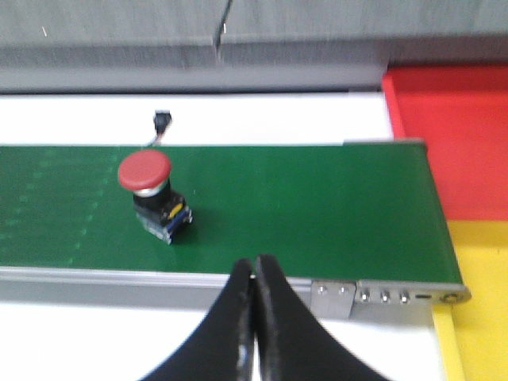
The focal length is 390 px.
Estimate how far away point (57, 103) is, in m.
0.593
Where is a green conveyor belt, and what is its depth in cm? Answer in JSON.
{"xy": [346, 212], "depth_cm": 33.4}
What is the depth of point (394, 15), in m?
0.505
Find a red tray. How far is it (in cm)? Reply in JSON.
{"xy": [452, 106], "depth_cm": 51.5}
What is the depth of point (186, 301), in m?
0.351
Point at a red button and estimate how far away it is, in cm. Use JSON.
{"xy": [145, 168], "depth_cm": 29.1}
